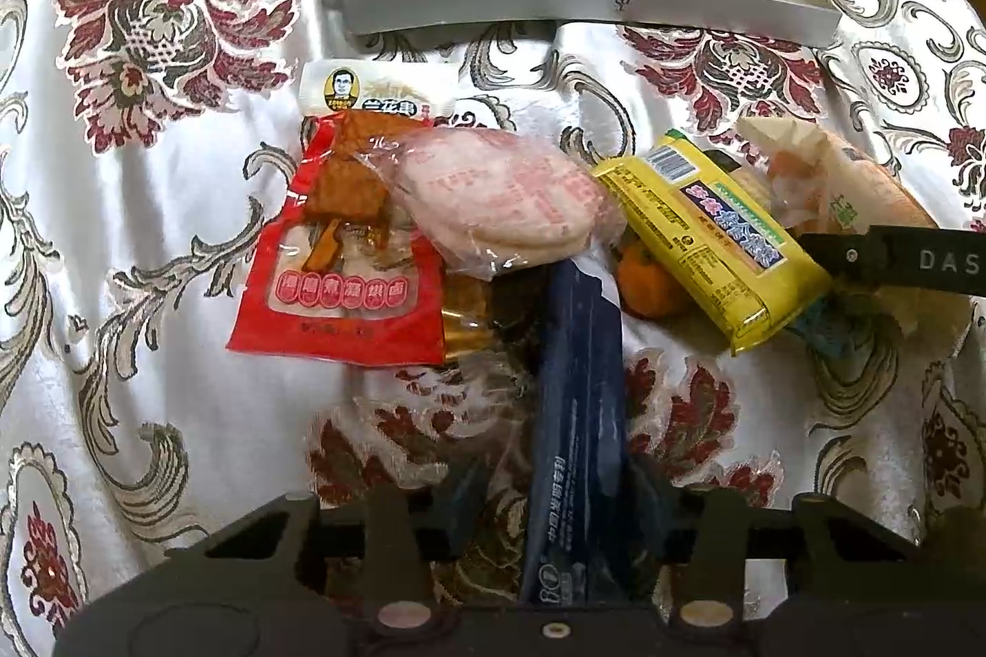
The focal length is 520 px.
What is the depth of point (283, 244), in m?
0.19
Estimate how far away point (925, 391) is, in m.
0.18
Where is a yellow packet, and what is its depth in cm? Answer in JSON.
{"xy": [710, 234], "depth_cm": 19.2}
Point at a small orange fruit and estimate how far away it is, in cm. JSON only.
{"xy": [648, 285], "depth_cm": 19.7}
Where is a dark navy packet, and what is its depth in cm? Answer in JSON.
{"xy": [579, 392], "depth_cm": 15.8}
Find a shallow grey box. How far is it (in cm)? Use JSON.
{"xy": [586, 10], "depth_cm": 27.1}
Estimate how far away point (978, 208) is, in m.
0.26
